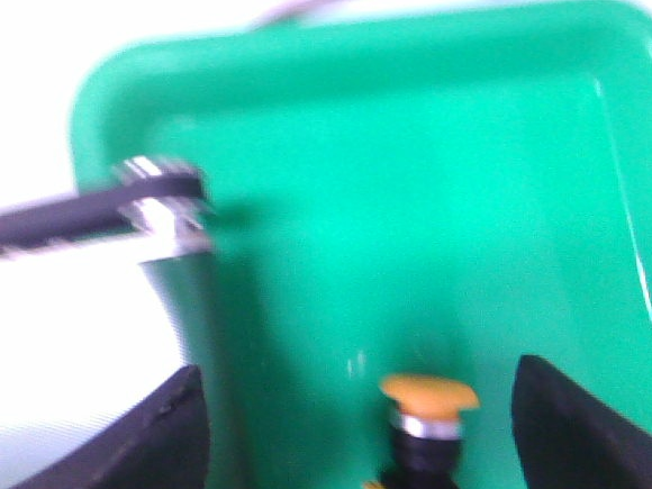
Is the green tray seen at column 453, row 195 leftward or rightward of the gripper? Pretty sure it's right.
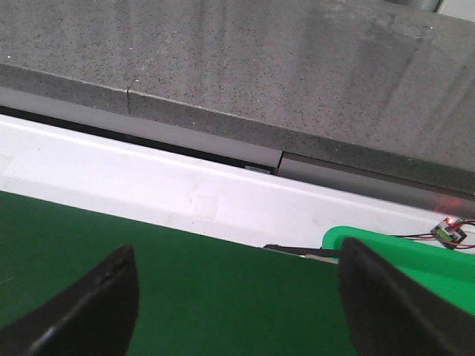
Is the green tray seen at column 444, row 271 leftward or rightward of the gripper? Pretty sure it's right.
